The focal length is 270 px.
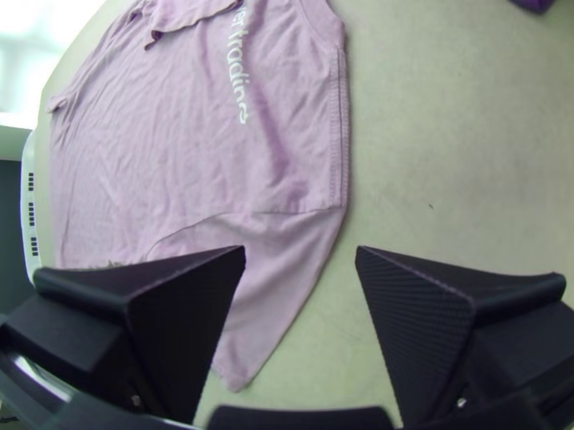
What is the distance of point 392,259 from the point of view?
78 mm

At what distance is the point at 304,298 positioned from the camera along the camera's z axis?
0.18 meters

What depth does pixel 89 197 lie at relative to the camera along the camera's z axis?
316 millimetres

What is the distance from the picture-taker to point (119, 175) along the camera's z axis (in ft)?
0.89

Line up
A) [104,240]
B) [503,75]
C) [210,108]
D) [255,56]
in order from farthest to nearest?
[104,240]
[210,108]
[255,56]
[503,75]

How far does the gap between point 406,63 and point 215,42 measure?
16.1 cm

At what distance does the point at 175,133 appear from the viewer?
22.3 cm

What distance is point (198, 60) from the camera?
208 millimetres

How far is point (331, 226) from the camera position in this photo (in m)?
0.17

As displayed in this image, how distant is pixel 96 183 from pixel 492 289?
15.79 inches

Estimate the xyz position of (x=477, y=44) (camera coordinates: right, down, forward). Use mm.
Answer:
(118, -102, 113)

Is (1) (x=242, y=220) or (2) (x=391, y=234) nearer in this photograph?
(2) (x=391, y=234)

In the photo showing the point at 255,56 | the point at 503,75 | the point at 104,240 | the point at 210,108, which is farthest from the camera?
the point at 104,240

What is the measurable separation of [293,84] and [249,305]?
16.5 centimetres

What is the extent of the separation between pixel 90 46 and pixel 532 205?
640 millimetres

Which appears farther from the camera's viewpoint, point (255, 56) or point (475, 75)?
point (255, 56)

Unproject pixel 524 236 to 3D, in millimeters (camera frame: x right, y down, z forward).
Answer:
(137, 18, 115)

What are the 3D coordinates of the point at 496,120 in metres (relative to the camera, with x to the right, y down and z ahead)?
(0.120, -0.051, 0.117)

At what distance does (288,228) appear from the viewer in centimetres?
18.1

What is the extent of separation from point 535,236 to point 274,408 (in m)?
0.24

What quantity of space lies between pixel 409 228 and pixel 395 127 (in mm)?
59

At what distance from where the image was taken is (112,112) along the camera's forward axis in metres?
0.28
